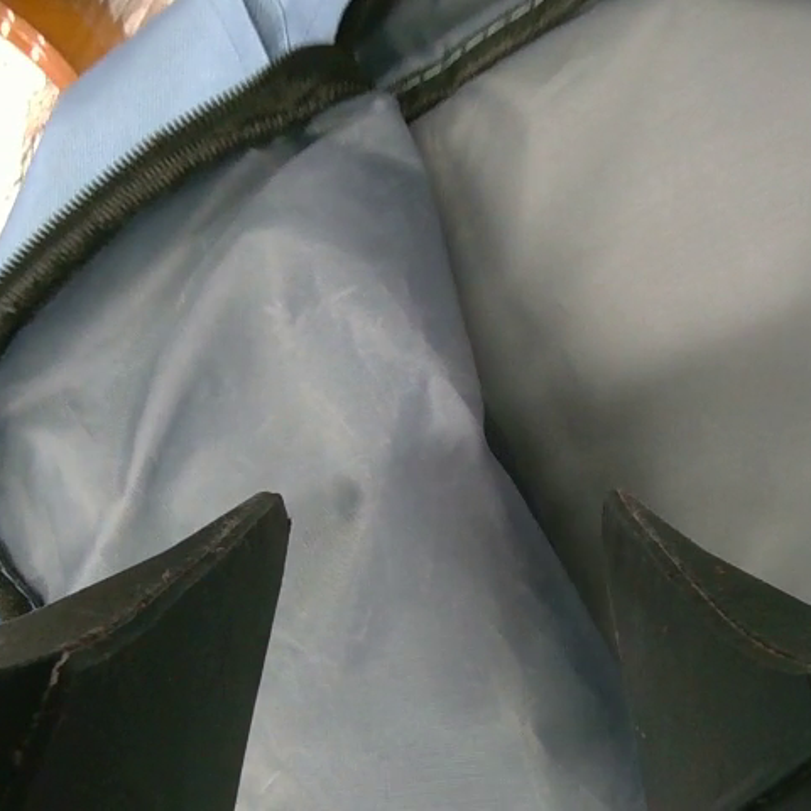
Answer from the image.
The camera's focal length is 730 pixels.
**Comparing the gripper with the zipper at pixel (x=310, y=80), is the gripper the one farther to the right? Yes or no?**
yes

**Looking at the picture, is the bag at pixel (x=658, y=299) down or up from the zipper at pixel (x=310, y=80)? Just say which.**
down

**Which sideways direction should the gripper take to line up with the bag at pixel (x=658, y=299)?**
right

